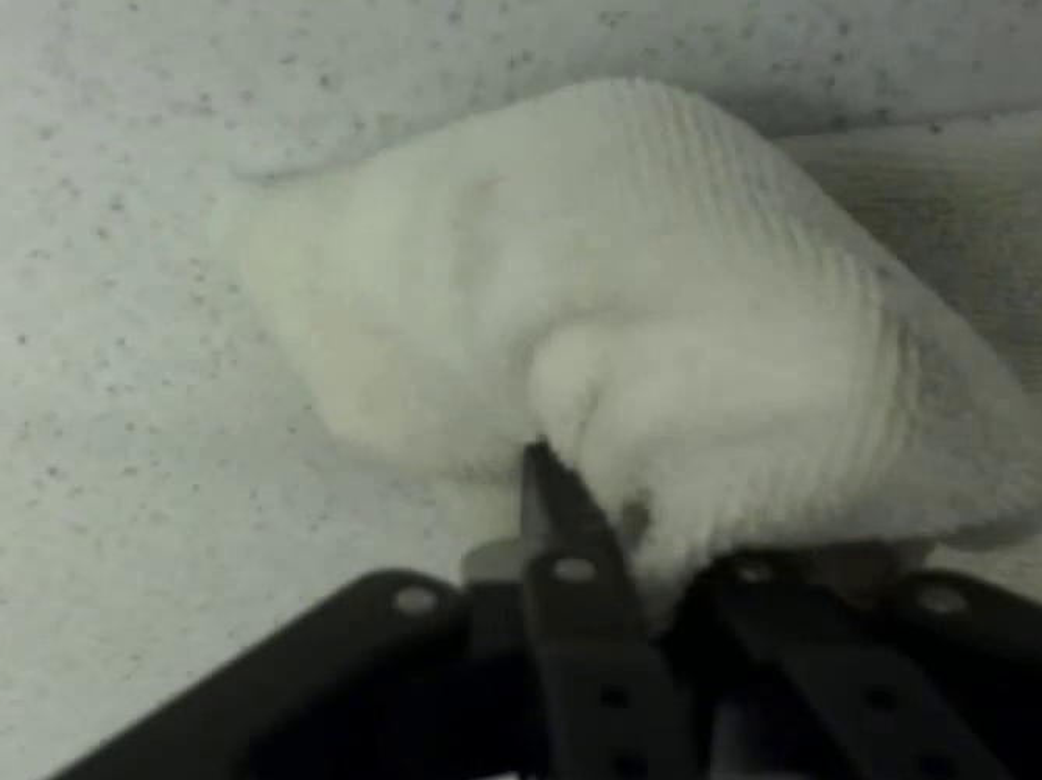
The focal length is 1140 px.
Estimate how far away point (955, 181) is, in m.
0.176
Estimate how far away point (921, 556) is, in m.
0.145
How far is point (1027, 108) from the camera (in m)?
0.185
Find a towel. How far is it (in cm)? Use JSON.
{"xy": [578, 276], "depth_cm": 14.8}
